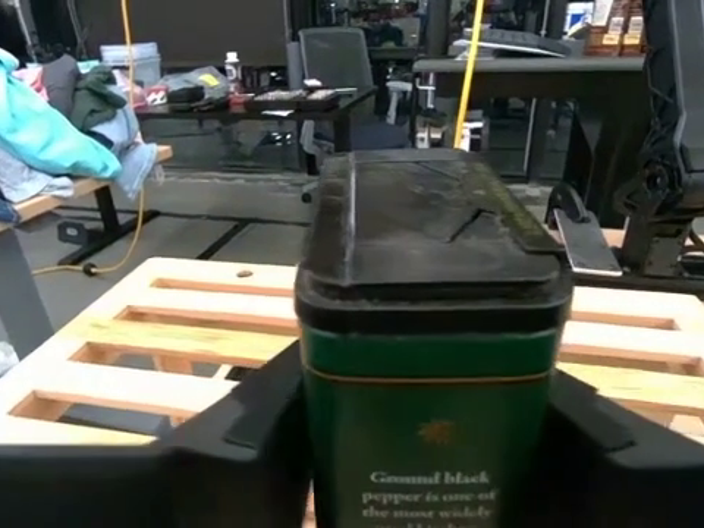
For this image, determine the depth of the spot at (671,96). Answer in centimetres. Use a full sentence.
The spot at (671,96) appears at a camera distance of 46.8 centimetres.
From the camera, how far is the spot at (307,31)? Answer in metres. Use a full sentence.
The estimated depth of the spot at (307,31) from the camera is 2.650 metres.
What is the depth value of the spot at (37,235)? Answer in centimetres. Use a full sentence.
From the viewpoint of this photo, the spot at (37,235) is 261.3 centimetres away.
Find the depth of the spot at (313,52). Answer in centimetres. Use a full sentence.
From where the picture was taken, the spot at (313,52) is about 262.3 centimetres away.
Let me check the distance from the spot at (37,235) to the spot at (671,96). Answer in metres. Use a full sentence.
In the real scene, the spot at (37,235) and the spot at (671,96) are separated by 2.991 metres, point to point.
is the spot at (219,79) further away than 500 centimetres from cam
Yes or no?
no
